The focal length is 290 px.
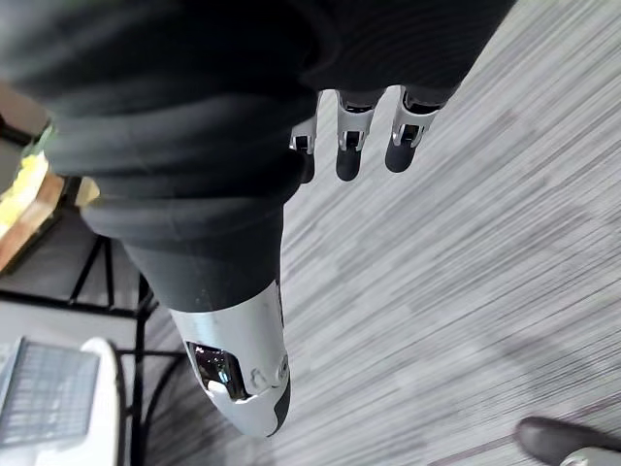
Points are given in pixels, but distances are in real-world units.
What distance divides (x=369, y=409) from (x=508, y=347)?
1.010 feet

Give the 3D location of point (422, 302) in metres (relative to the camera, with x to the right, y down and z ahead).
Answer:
(0.260, 0.129, 0.633)

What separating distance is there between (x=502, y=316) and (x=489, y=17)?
0.593 meters

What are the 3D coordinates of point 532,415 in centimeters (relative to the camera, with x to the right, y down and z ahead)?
(36.2, 27.3, 45.5)

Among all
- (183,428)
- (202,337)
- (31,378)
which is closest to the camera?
(202,337)

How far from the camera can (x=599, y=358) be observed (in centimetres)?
42.4

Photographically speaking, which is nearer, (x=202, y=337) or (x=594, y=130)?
(x=202, y=337)

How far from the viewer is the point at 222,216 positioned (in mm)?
61

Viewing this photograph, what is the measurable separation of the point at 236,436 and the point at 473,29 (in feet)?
3.481

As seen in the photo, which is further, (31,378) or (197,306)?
(31,378)

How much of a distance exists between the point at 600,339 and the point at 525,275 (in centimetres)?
13.7

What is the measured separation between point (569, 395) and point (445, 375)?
18.1cm

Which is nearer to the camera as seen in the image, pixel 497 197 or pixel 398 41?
pixel 398 41

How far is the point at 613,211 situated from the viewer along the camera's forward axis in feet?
1.542

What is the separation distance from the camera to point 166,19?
0.129 ft

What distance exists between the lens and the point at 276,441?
774 mm

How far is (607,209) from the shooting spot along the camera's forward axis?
0.477m

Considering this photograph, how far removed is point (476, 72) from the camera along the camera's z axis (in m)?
0.744

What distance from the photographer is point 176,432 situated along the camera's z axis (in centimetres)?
110.9

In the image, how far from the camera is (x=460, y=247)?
0.618 metres

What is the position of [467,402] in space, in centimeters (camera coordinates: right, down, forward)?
(29.5, 28.6, 52.1)

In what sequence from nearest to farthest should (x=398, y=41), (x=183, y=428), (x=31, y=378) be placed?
1. (x=398, y=41)
2. (x=31, y=378)
3. (x=183, y=428)

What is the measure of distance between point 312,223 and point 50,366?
0.873 m
